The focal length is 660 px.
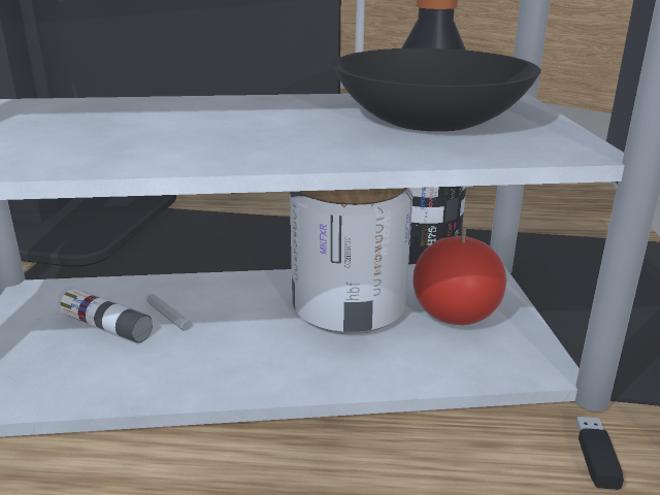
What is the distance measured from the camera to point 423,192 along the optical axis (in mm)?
508

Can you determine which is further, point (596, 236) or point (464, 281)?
point (596, 236)

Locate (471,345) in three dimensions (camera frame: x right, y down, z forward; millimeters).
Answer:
(89, 62, 413)

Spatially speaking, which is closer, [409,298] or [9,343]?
[9,343]

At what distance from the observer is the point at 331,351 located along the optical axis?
0.41 meters

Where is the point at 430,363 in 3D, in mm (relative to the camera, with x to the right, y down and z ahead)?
(61, 70, 396)

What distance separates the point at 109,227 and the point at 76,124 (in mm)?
206

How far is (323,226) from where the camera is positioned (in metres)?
0.39

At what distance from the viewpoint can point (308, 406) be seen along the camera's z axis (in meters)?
0.36

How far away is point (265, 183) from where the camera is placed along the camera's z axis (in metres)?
0.30

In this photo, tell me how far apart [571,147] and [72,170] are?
0.812 ft

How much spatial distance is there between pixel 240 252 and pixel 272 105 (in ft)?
0.55

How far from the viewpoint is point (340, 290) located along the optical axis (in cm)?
40.3

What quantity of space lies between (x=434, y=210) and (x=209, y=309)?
190mm

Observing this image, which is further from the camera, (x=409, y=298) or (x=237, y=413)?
(x=409, y=298)

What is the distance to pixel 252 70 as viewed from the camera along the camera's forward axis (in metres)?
0.50

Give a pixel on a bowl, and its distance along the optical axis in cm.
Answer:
(434, 100), 33.1 cm

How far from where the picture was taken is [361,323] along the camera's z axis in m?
0.41

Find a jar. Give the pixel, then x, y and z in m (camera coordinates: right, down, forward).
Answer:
(350, 257), at (0.012, 0.006, 0.393)

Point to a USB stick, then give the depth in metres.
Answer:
(599, 454), 0.330 metres
